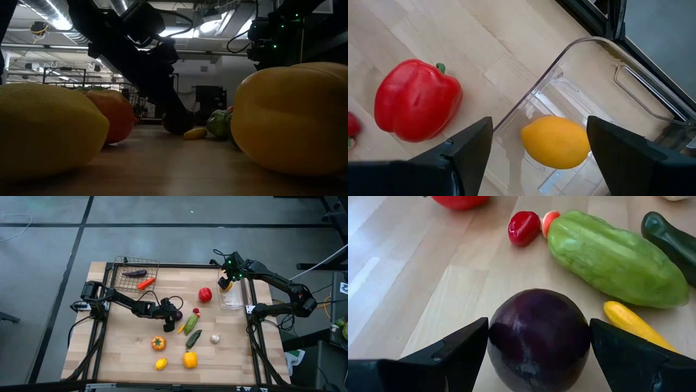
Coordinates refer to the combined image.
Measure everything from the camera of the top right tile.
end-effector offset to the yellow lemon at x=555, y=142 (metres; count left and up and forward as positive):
[-0.024, -0.051, 0.059]
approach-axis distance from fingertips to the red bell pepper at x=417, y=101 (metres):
0.058
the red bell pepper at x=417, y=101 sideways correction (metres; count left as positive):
0.109
